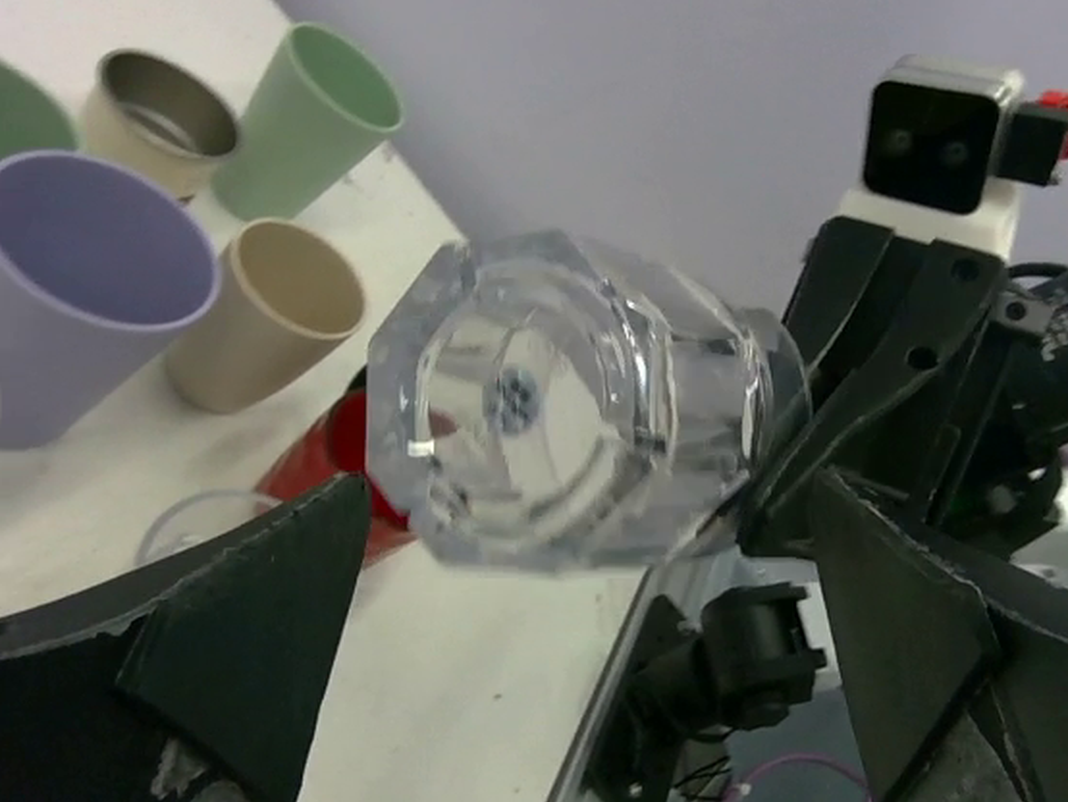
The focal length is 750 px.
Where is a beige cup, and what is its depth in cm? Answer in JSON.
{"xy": [292, 301], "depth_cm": 44.9}
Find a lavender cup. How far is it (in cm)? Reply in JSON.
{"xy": [106, 268], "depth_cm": 34.1}
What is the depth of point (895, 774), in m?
0.099
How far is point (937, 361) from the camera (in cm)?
20.4
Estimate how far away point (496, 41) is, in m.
0.717
